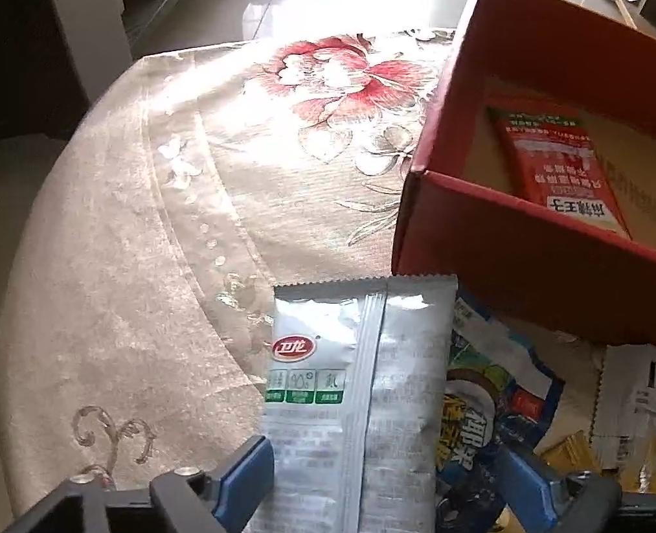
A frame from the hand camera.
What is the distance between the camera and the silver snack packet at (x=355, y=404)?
Around 147 millimetres.
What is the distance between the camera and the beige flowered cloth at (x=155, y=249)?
Around 212 millimetres.
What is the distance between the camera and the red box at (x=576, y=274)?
Around 154 millimetres.
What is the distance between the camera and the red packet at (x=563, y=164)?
Around 224 millimetres.
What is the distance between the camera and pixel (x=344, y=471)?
Around 138 millimetres.
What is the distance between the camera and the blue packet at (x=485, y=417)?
Around 157 millimetres.
